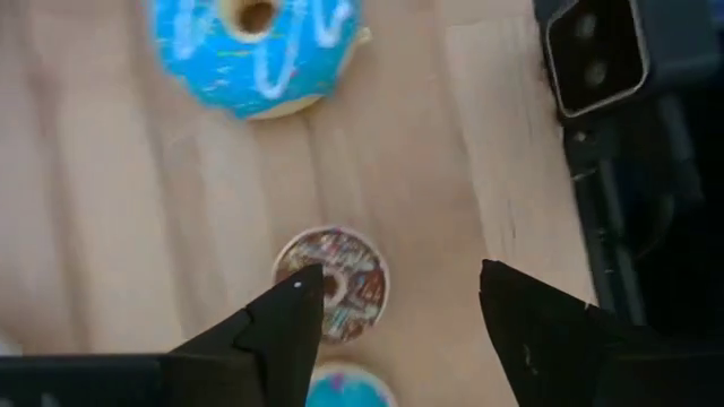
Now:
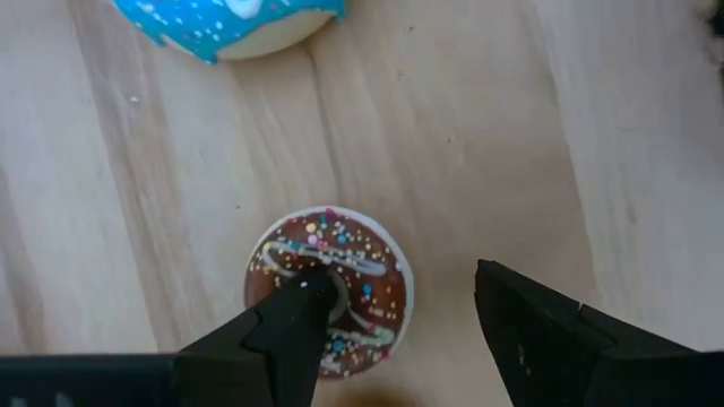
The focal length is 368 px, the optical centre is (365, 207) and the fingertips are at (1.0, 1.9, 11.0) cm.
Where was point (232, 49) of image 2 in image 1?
[256, 115]
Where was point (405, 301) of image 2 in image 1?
[385, 287]
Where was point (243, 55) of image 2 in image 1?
[262, 117]
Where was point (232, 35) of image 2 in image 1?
[259, 108]
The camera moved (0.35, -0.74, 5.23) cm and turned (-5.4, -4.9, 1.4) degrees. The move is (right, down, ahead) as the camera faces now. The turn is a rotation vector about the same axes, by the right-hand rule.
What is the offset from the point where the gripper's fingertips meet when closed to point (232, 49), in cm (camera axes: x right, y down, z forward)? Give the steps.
Match in image 1: (256, 115)
Lens distortion: small
Without the rotation = (256, 115) rotated by (5.4, 4.9, -1.4) degrees = (284, 82)
Parallax in x = 284 − 232 = 52 px
Pixels from centre = 284 − 365 = -81 px
Depth = (focal length × move right − pixels from centre × move ahead) / parallax = (368 × 0.35 − (-81) × 5.23) / 52 = (128.8 − (-423.63)) / 52 = 552.43 / 52 = 10.6 cm
Right of the camera = (x − centre x) × depth / focal length = (232 − 365) × 10.6 / 368 = -3.8 cm
Down from the camera = (y − centre y) × depth / focal length = (49 − 207) × 10.6 / 368 = -4.6 cm
Offset = (right, down, depth) − fingertips = (-3.8, -4.6, 10.6) − (1.0, 1.9, 11.0) = (-4.8, -6.5, -0.4) cm
Between the fingers? no
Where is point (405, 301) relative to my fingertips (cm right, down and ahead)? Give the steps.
Match in image 1: (385, 287)
Lens distortion: small
Without the rotation = (385, 287) rotated by (5.4, 4.9, -1.4) degrees = (418, 251)
Parallax in y = 251 − 301 = -50 px
Pixels from centre = 251 − 207 = 44 px
Depth = (focal length × move down − pixels from centre × move ahead) / parallax = (368 × (-0.74) − 44 × 5.23) / (-50) = (-272.32 − 230.12) / (-50) = -502.44 / (-50) = 10.0 cm
Right of the camera = (x − centre x) × depth / focal length = (405 − 365) × 10.0 / 368 = 1.1 cm
Down from the camera = (y − centre y) × depth / focal length = (301 − 207) × 10.0 / 368 = 2.6 cm
Offset = (right, down, depth) − fingertips = (1.1, 2.6, 10.0) − (1.0, 1.9, 11.0) = (0.1, 0.7, -1.0) cm
Between the fingers? yes
